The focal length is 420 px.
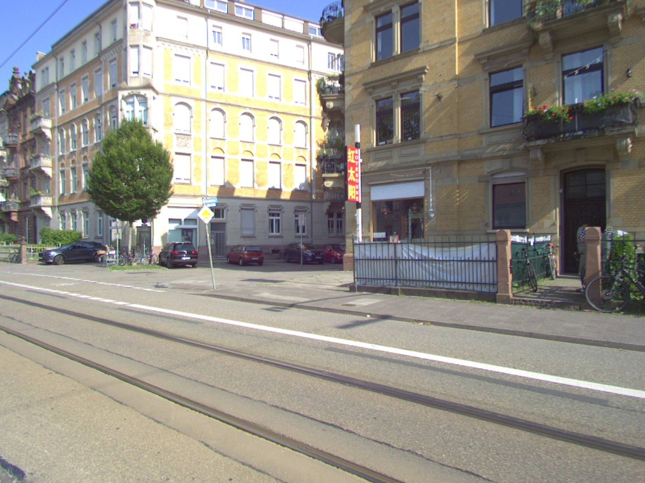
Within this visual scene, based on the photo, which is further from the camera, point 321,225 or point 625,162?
point 321,225

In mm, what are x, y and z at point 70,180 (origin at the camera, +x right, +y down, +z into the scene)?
(-23328, -5517, 37439)

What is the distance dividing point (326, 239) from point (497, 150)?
24.5m

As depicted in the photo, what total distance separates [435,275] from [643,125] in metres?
8.28

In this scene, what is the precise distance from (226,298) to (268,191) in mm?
25469

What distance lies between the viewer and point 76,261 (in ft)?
93.2

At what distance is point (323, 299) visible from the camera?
11.1 meters

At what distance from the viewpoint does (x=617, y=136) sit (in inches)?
505

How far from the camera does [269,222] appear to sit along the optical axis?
37.0 metres

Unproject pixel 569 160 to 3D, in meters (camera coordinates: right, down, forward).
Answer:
(8.03, -2.56, 14.37)

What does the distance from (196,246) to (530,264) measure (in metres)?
26.6

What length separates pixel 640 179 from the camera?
525 inches

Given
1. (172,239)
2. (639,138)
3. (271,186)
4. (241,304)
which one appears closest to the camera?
(241,304)

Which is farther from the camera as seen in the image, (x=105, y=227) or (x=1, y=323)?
(x=105, y=227)

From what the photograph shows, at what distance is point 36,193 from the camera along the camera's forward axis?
136ft

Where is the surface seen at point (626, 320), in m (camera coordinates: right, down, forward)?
(5.42, 1.37, 7.98)

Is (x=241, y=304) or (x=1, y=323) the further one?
(x=241, y=304)

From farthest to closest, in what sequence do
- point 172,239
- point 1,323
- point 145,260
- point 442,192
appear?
point 172,239, point 145,260, point 442,192, point 1,323

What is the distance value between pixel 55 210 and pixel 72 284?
28.1 m

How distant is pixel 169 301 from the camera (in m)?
11.0

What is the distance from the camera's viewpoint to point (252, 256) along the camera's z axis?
28867 mm

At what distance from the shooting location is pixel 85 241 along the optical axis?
116 ft

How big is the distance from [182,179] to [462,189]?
2299 cm
